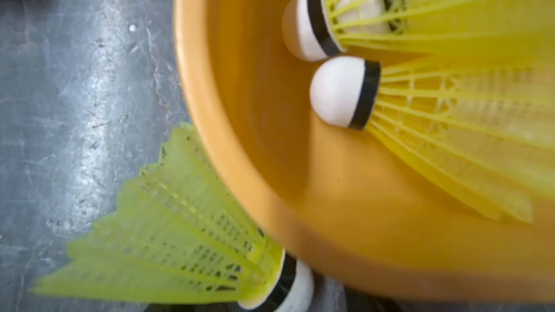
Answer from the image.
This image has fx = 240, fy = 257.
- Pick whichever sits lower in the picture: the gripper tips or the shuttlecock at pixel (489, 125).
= the gripper tips
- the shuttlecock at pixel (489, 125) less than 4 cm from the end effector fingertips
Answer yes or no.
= no
